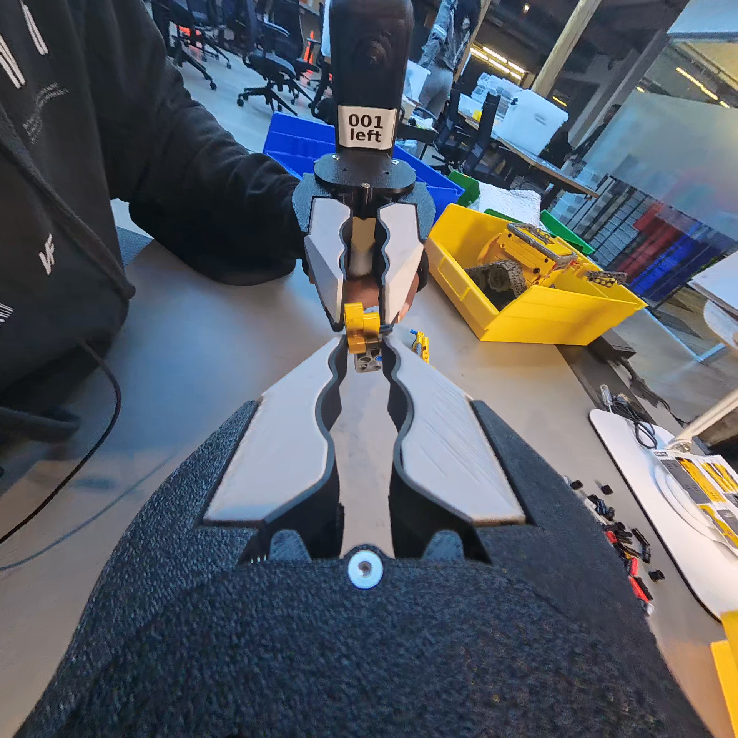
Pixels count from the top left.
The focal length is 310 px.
Figure out the depth difference between pixel column 206, row 285 and the closer pixel column 61, row 146
Give it in inches. Reply in plain English.
Answer: Around 5.1 inches, I think.
For my depth test, please say which of pixel column 425, row 31 and pixel column 731, row 565 is the farther object. Reply in plain English.
Answer: Probably pixel column 425, row 31.
Looking at this photo, what's the depth of pixel column 107, row 167 in inches? Reply in plain English.
Answer: Around 10.4 inches.
What's the distance from my viewpoint to pixel column 629, row 33 in inches? Reply in plain English.
Answer: Looks like 181.9 inches.
